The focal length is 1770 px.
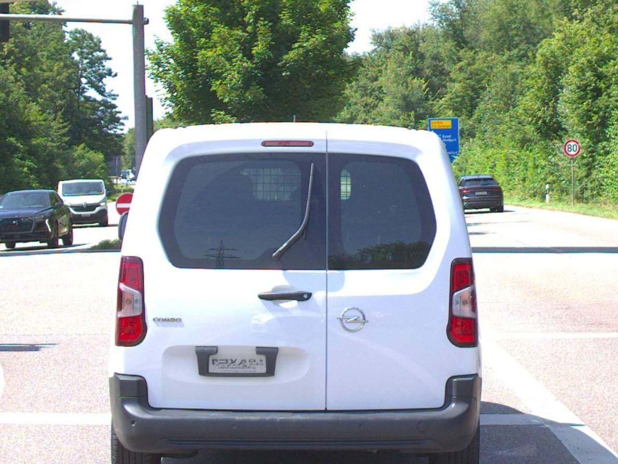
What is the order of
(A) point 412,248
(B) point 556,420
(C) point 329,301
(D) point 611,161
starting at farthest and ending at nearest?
1. (D) point 611,161
2. (B) point 556,420
3. (A) point 412,248
4. (C) point 329,301

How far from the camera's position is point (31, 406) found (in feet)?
39.4

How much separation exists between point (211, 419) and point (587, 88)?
65.1 m

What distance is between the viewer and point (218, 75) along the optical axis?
48244mm

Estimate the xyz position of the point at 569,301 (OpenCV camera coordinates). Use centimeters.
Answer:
(331, 88, 2247)

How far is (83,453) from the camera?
394 inches

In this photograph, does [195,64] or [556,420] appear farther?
[195,64]

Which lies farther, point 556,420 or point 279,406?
point 556,420

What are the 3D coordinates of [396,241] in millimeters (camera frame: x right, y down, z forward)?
(404, 44, 8182)

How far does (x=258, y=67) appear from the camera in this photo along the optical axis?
47773 mm

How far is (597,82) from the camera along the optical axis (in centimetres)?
7067

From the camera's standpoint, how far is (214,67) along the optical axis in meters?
48.7

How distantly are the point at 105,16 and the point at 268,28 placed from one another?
23.6 feet

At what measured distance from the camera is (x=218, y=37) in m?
50.5

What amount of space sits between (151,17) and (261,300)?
112 ft

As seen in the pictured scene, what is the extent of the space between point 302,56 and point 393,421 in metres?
39.6

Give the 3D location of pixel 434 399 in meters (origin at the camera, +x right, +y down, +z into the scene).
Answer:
(0.57, 0.75, 8.02)

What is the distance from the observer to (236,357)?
7.98 meters

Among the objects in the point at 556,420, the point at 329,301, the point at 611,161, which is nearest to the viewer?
the point at 329,301

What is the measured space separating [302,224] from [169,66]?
3997 cm

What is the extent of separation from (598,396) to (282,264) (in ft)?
16.4

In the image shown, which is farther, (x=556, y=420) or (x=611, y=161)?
(x=611, y=161)

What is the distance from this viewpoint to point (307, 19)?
47.5 metres
